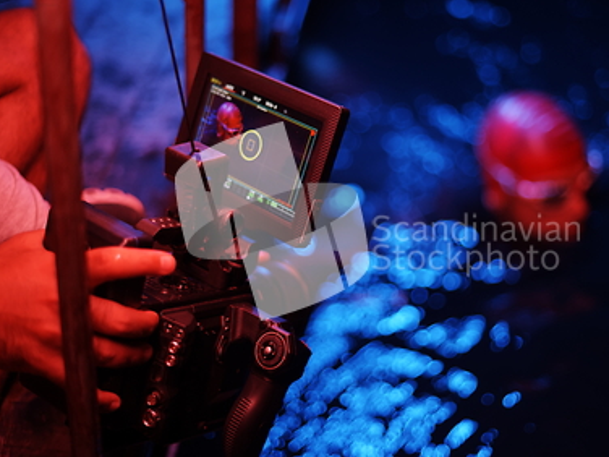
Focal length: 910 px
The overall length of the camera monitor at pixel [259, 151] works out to 0.138 meters.
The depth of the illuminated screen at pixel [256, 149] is 0.635 meters.
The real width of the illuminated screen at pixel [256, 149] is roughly 0.073 meters.
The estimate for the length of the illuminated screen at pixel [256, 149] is 0.103 meters.
